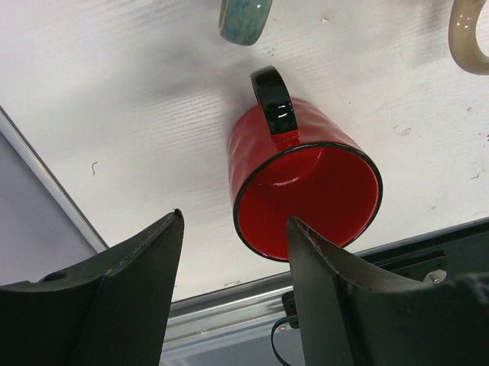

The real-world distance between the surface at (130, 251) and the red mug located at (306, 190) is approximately 17 cm.
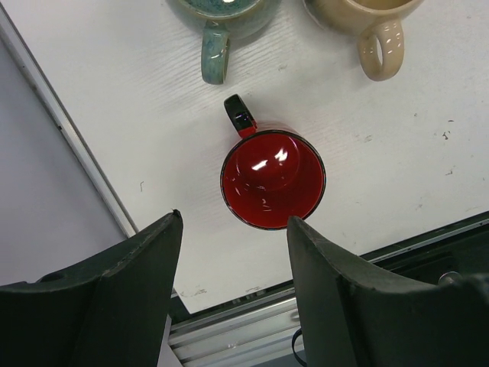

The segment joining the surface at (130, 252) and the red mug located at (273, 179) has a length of 25 cm.
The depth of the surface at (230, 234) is 37 cm.
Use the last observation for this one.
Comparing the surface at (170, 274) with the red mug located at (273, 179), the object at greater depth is the red mug located at (273, 179).
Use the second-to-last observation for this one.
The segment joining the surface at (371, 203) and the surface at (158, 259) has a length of 13 cm.
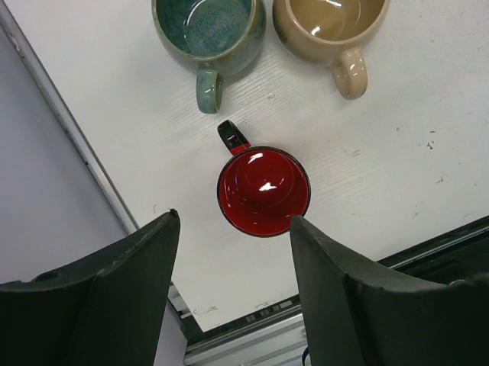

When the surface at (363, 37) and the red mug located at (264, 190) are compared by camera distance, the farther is the red mug located at (264, 190).
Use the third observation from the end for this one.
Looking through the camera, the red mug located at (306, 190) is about 25 cm away.
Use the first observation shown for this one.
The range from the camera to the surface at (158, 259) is 11 cm.
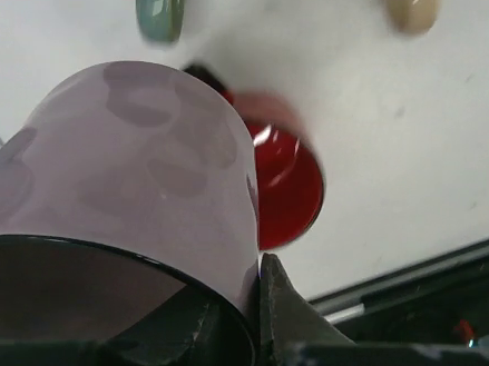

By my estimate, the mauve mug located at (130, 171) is 10 cm from the camera.
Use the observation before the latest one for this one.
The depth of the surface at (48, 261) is 31 cm.
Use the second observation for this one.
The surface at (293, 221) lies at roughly 13 cm from the camera.
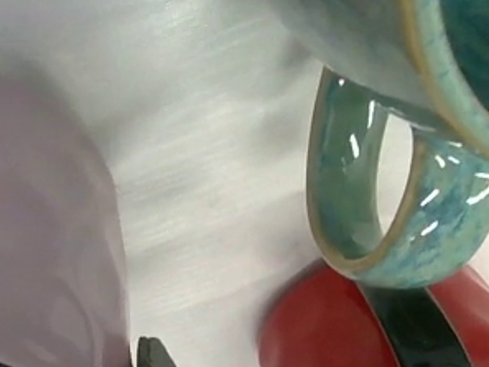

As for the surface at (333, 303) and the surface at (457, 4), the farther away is the surface at (333, 303).
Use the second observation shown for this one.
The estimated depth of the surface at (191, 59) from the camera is 30 cm.
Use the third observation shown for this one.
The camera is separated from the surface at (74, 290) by 6 cm.
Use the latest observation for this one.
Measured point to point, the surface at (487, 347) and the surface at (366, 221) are 7 cm apart.
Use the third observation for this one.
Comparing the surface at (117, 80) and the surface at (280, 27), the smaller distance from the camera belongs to the surface at (280, 27).
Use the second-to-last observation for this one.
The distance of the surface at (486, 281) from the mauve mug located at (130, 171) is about 38 cm.
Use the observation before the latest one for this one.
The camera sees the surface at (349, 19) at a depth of 30 cm.
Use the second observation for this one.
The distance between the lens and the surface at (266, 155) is 33 cm.
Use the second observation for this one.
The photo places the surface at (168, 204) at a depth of 35 cm.
